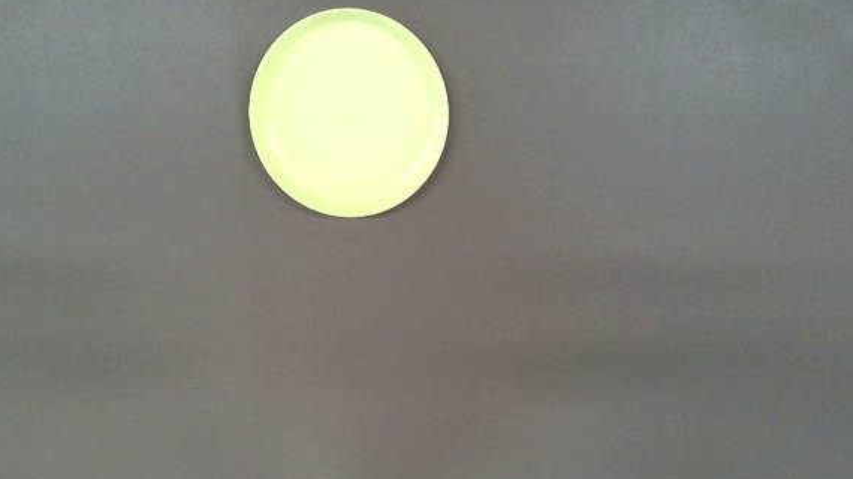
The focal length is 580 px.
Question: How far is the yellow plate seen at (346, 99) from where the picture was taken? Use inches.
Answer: Roughly 21.4 inches from the viewpoint.

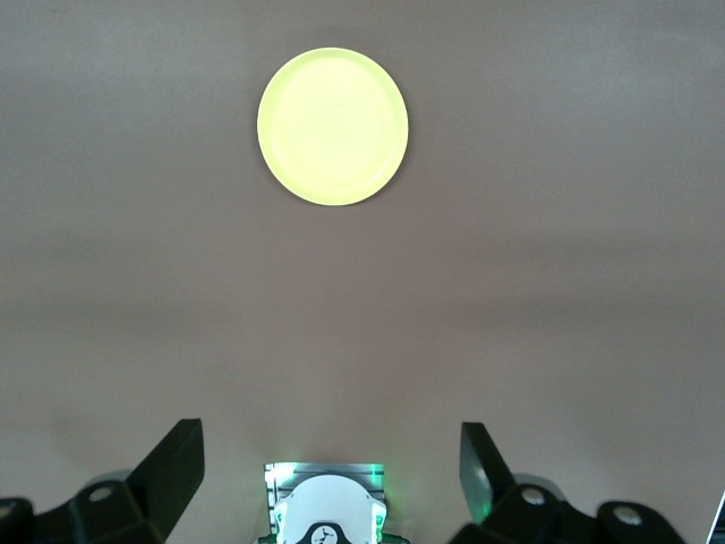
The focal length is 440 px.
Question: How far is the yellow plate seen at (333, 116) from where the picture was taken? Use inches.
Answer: Roughly 21.4 inches from the viewpoint.

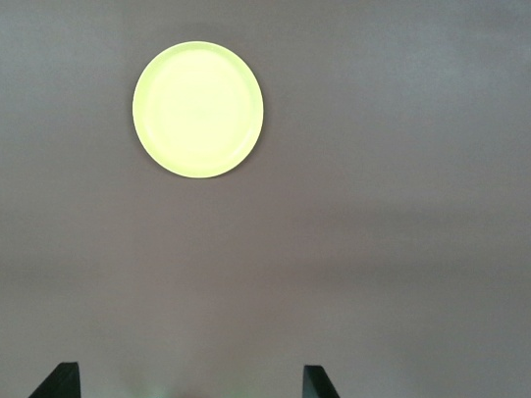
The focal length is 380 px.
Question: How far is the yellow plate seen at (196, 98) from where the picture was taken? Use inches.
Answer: Roughly 21.4 inches from the viewpoint.

